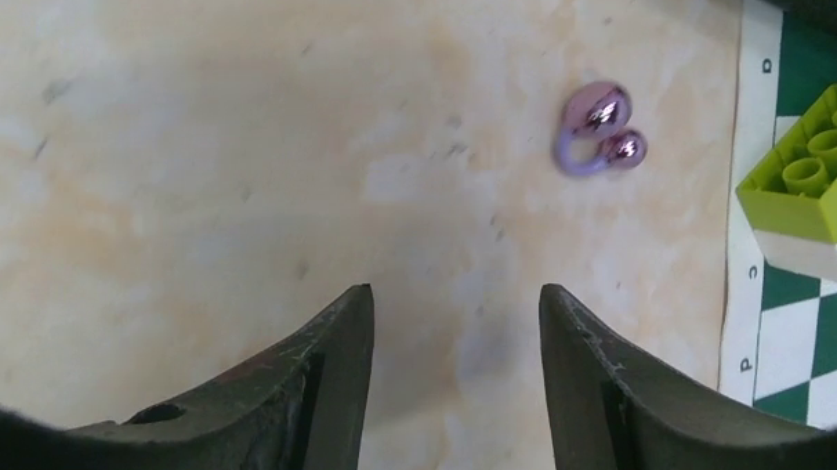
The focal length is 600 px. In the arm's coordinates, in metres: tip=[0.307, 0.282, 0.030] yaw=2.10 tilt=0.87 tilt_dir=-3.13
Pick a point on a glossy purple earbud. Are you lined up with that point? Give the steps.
Glossy purple earbud: at (595, 116)
Where the gripper would land, going straight down: (429, 287)
Error right in the picture: about 0.042 m
Error up in the picture: about 0.046 m
Picture right, in the arm's axes = (cos(yaw), sin(yaw)) = (cos(2.10), sin(2.10)) = (-0.505, 0.863)
Picture up, in the arm's axes = (-sin(yaw), cos(yaw)) = (-0.863, -0.505)
Move = error right * picture right + error up * picture up = 0.042 * (-0.505, 0.863) + 0.046 * (-0.863, -0.505) = (-0.061, 0.013) m
Goal = tip + move = (0.307, 0.282) + (-0.061, 0.013) = (0.246, 0.295) m
Length of the move = sqrt((-0.061)^2 + 0.013^2) = 0.062 m
Lined up (within 0.02 m)? 0.062 >= 0.02, so no
